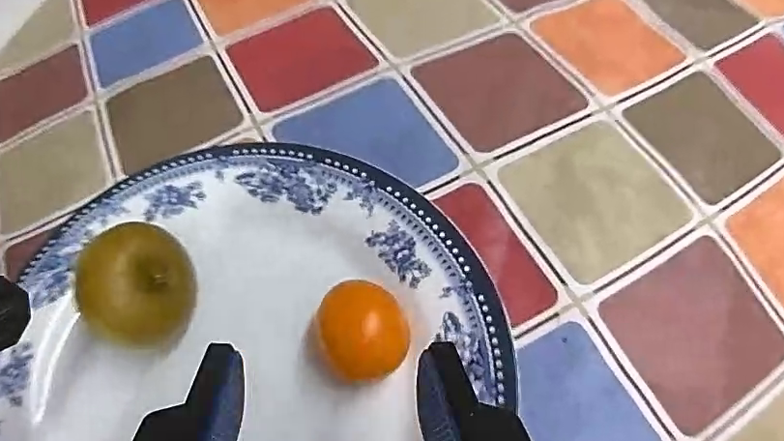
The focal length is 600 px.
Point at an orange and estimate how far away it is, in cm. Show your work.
Location: (362, 331)
Edges: (362, 279), (362, 384)
Apparent size = 384 - 279 = 105 px
Real size ~ 3.6 cm
Distance from the camera = focal length * real size / apparent size = 600 * 3.6 / 105 = 20.6 cm
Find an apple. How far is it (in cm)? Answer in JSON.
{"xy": [134, 281], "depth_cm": 20.5}
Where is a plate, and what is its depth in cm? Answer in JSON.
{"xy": [399, 255], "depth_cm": 23.0}
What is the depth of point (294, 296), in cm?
23.4
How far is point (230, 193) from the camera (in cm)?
26.0
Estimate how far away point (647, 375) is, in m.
0.20
